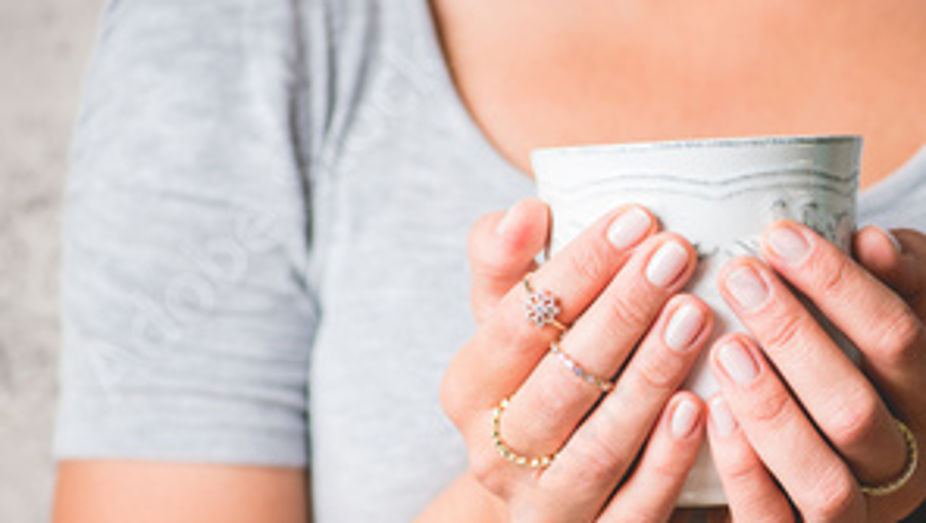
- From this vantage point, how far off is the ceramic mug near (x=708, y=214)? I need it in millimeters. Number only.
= 414
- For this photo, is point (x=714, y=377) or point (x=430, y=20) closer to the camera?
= point (x=714, y=377)
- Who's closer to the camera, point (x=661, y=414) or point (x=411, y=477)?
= point (x=661, y=414)
